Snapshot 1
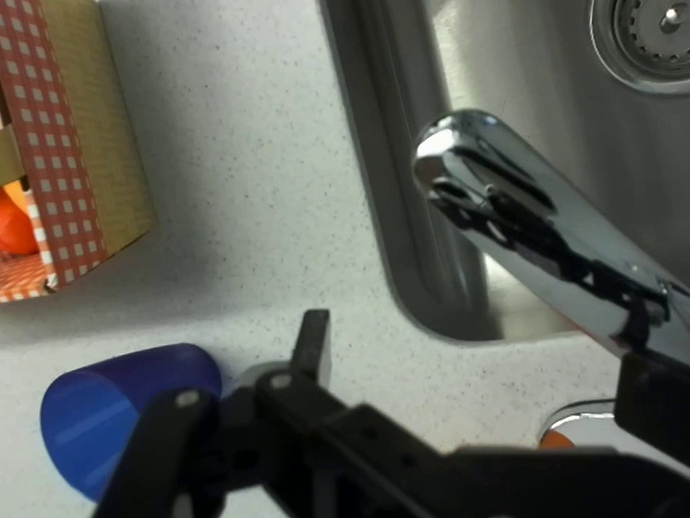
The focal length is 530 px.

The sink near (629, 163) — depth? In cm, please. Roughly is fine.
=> 37
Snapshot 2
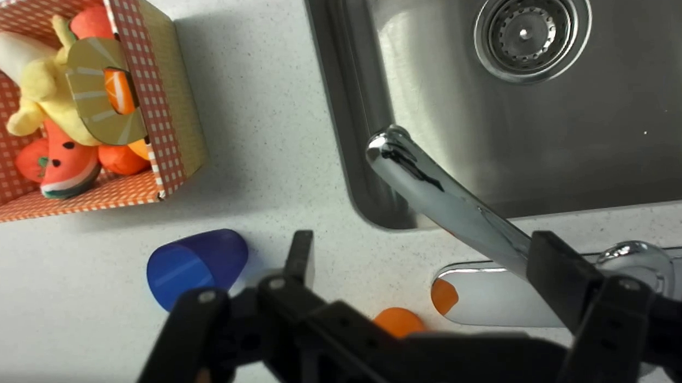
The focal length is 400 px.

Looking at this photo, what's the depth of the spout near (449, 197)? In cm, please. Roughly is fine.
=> 22
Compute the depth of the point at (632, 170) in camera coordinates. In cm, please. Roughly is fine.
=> 31
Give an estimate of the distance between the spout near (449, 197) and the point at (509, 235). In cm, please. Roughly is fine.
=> 5
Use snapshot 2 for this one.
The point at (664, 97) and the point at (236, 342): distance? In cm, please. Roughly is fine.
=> 34
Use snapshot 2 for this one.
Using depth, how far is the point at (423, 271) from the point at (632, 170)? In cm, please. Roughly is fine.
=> 19
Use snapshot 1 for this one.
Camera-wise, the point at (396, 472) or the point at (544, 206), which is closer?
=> point at (396, 472)
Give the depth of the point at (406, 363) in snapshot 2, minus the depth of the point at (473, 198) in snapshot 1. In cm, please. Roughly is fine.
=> -5
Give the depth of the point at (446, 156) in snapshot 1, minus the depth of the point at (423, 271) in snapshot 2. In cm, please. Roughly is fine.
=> -25
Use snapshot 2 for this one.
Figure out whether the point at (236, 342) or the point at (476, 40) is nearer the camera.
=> point at (236, 342)
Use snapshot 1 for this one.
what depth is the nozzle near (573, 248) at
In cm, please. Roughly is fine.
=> 12
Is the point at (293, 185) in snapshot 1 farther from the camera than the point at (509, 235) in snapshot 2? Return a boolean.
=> True
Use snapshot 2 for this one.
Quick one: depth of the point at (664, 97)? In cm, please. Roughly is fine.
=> 29
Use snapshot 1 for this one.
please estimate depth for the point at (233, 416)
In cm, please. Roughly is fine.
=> 11
